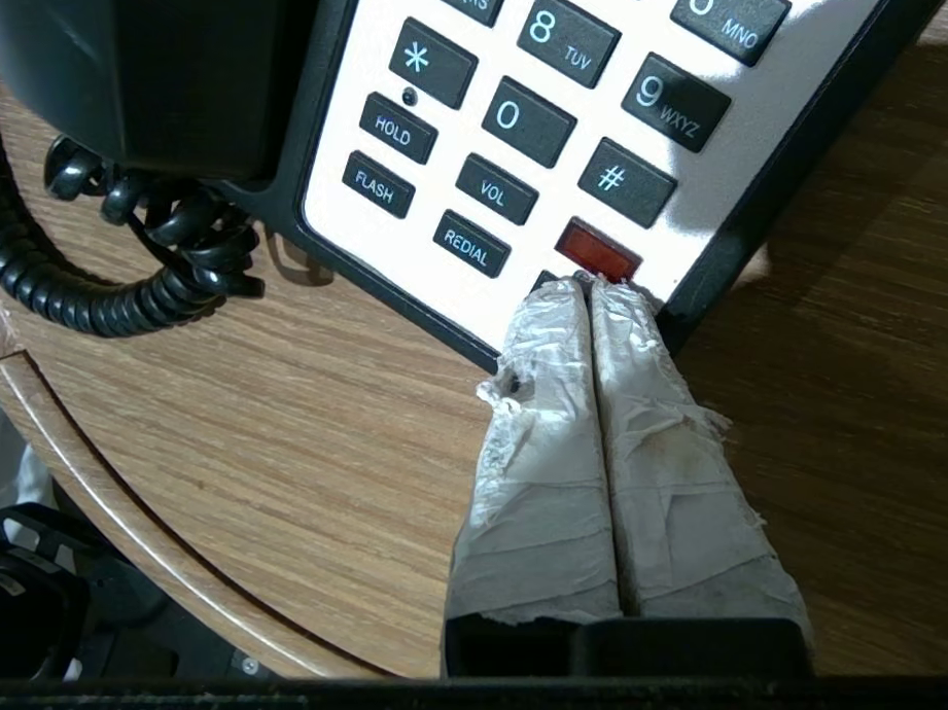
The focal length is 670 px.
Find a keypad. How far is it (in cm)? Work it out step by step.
Pixel: (568, 37)
Edge pixels: (528, 15), (606, 62)
Size in pixels = √((606 − 528)² + (62 − 15)²) = 91 px
Physical size ≈ 1.4 cm
Distance from the camera = focal length × physical size / size in pixels = 670 × 1.4 / 91 = 10.3 cm
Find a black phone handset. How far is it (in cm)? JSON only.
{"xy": [198, 235], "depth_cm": 14.8}
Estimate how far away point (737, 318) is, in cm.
14.5
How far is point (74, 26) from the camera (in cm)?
9.5
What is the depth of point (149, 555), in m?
0.224
